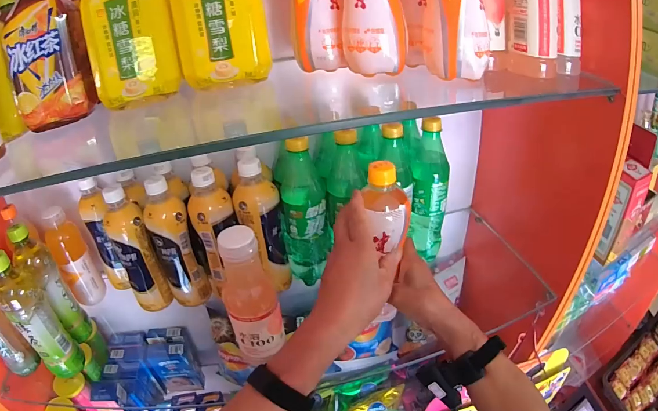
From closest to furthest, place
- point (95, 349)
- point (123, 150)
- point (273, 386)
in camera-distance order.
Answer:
point (273, 386), point (123, 150), point (95, 349)

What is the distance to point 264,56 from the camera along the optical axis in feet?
1.11

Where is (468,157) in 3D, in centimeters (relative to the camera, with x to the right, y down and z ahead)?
(28.0, -9.1, 66.7)

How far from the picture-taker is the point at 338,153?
475 millimetres

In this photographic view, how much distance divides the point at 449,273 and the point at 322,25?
60.4 cm

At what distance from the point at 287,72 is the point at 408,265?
0.32m

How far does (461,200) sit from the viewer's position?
72.2 cm

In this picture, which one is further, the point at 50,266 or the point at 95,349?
the point at 95,349

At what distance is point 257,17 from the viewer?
1.035 feet

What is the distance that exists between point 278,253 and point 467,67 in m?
0.35

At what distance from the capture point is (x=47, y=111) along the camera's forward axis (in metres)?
0.29

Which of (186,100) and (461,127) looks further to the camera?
(461,127)

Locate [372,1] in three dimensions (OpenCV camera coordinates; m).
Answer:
(0.047, -0.187, 0.291)

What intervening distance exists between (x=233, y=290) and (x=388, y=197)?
0.20m

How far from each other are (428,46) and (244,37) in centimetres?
18.0

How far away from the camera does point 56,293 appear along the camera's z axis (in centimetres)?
38.4

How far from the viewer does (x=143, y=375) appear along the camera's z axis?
60.8 centimetres

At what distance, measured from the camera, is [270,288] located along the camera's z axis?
0.39 meters

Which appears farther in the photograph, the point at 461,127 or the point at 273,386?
the point at 461,127

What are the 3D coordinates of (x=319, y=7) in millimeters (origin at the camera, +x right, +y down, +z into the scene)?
(-4, -204, 328)

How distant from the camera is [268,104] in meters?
0.37

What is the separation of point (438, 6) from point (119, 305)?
79.1cm

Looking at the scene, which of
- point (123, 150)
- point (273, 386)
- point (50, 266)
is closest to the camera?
point (273, 386)
